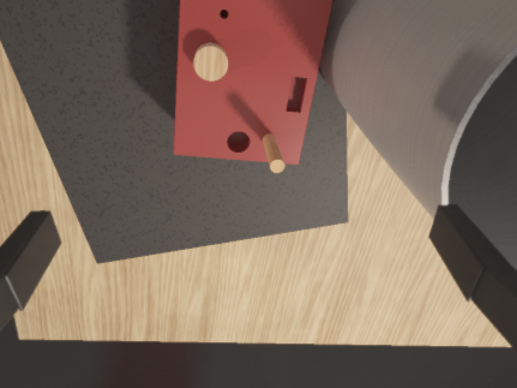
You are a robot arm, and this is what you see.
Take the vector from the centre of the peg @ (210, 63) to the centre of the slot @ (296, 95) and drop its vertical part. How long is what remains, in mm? ~56 mm
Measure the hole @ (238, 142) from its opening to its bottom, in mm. ~11 mm
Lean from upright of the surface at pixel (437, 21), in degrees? ~1 deg
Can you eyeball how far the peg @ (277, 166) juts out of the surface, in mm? ~38 mm
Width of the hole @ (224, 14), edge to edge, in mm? ~5 mm
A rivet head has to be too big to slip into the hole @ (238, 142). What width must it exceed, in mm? ~15 mm
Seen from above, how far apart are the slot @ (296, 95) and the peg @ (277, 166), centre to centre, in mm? ~33 mm
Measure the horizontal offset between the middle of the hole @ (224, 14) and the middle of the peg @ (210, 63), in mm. ~26 mm
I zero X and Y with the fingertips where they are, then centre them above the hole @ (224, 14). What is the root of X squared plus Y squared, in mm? ~41 mm
